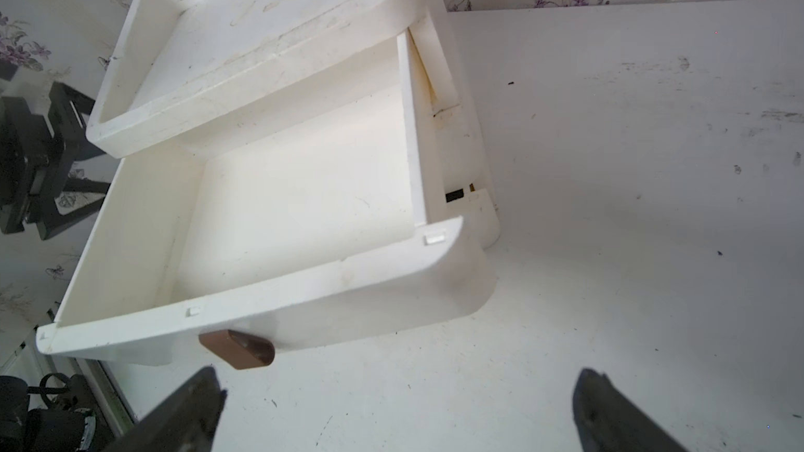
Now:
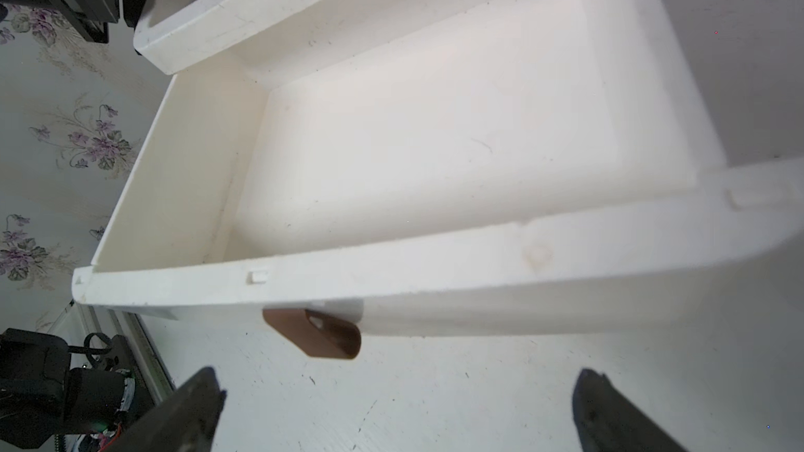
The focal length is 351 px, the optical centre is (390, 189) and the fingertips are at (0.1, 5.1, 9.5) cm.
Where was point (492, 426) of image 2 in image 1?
[429, 428]
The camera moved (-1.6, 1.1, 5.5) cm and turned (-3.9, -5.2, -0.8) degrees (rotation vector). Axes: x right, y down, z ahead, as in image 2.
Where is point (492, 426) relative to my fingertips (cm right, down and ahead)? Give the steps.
Same point in image 1: (429, 428)
Lens distortion: small
Without the rotation = (429, 428) rotated by (3.9, 5.2, 0.8) degrees = (456, 398)
Parallax in x = 456 - 492 = -36 px
Pixels from centre = 456 - 390 = 66 px
Depth = (focal length * move right - pixels from centre * move ahead) / parallax = (351 * (-1.6) - 66 * 5.5) / (-36) = (-561.6 - 363) / (-36) = -924.6 / (-36) = 25.7 cm
Right of the camera: about 7.5 cm
Down from the camera: about 16.2 cm
From the fingertips = (right, down, depth) - fingertips = (7.5, 16.2, 25.7) - (0.1, 5.1, 9.5) = (7.4, 11.1, 16.2) cm
Between the fingers? no
